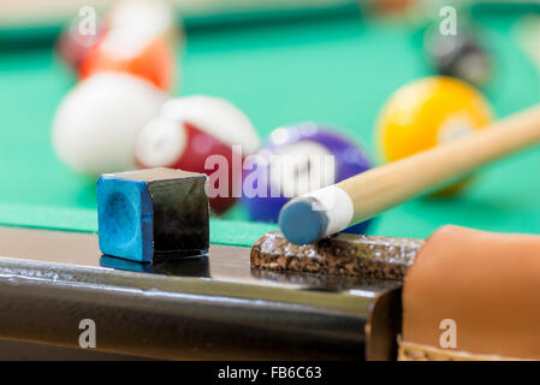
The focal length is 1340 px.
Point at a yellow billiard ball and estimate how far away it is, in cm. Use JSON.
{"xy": [431, 117], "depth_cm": 65.0}
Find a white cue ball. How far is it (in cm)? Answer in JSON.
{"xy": [104, 122], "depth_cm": 63.5}
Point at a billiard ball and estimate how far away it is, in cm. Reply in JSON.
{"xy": [298, 167], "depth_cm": 54.4}
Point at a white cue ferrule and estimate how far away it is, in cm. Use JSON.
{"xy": [333, 207], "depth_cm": 40.3}
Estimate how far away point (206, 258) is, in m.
0.43
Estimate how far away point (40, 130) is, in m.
0.79
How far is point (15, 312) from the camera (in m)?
0.43
